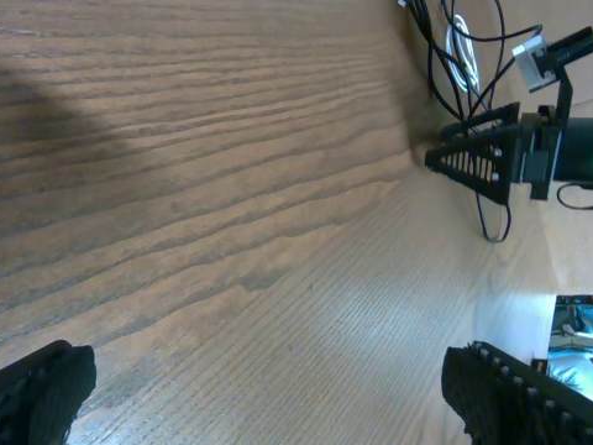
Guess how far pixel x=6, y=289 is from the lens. approximately 4.7 in
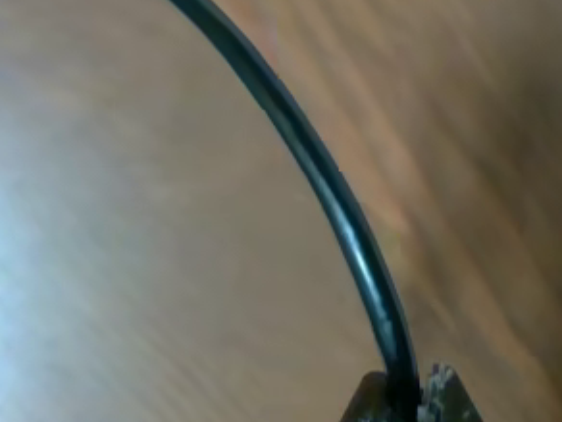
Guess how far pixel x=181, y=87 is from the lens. approximately 9.3 in
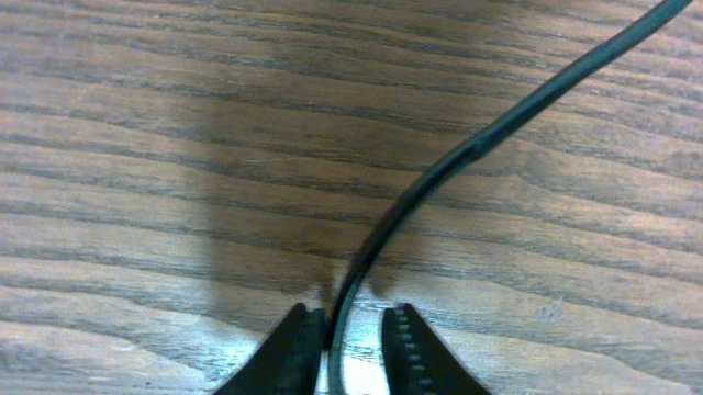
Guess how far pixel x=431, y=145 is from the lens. approximately 4.1 in
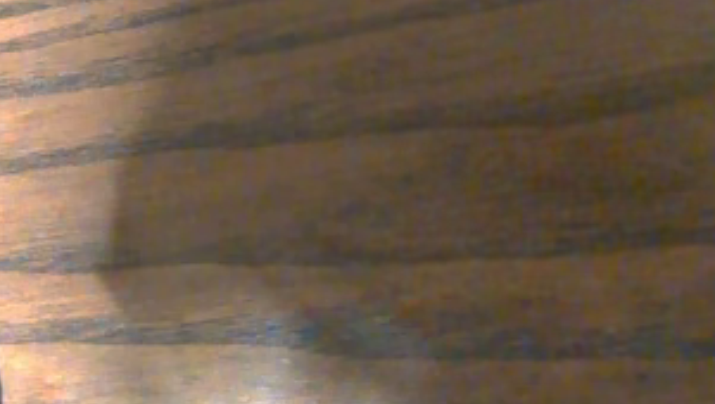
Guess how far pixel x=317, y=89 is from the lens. approximately 4.4 in
